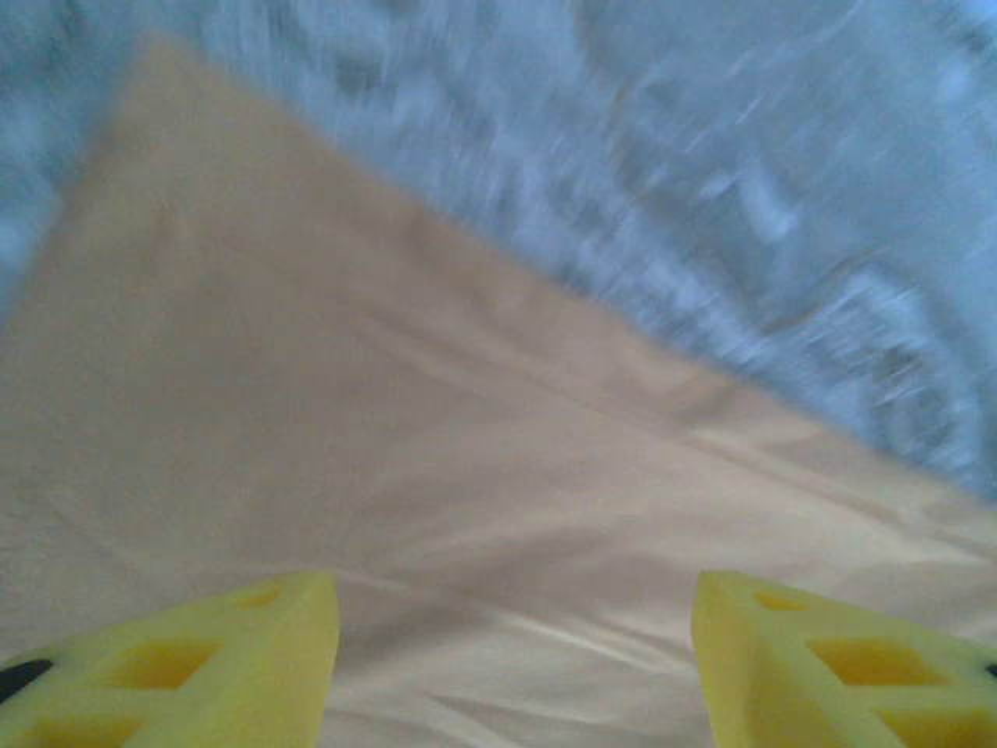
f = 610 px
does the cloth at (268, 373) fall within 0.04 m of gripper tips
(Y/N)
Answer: N.
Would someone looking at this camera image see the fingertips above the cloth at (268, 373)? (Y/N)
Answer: N.
